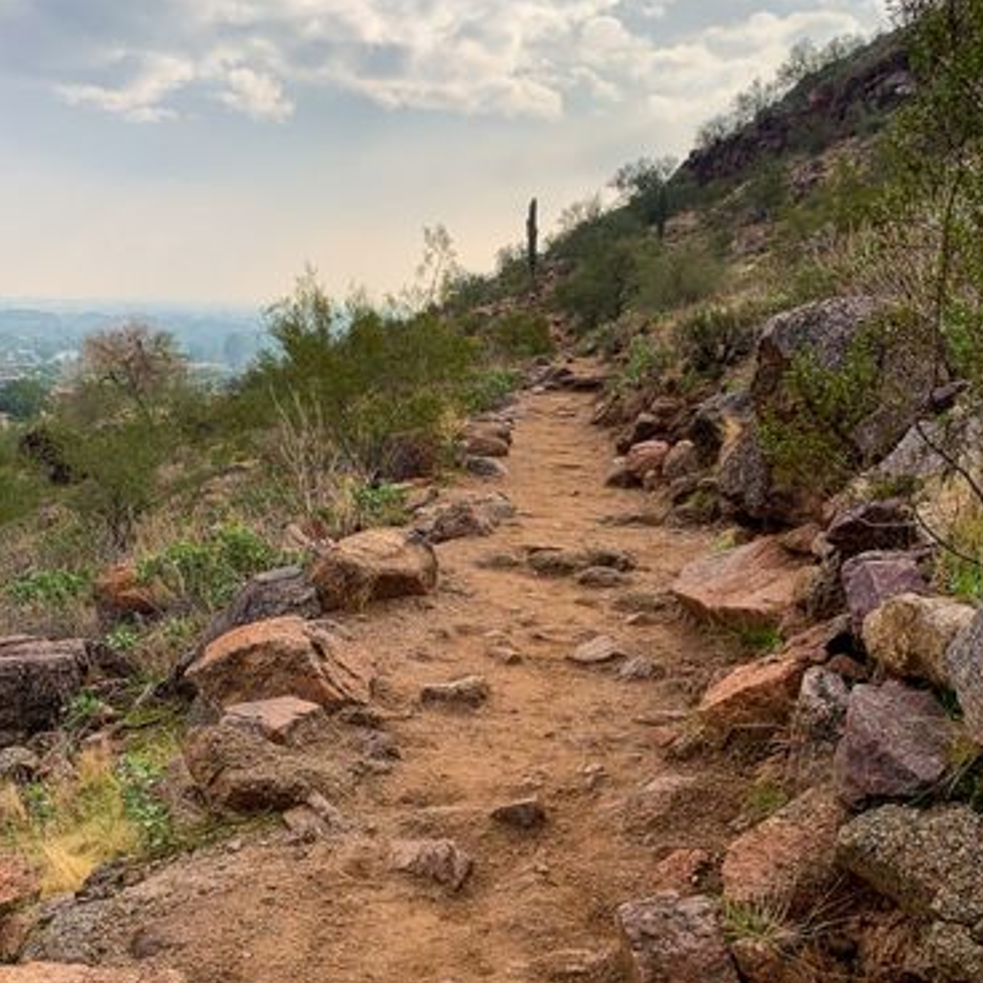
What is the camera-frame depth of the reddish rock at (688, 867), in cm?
382.4
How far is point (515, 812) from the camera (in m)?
4.535
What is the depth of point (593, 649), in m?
6.402
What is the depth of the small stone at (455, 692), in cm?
592.6
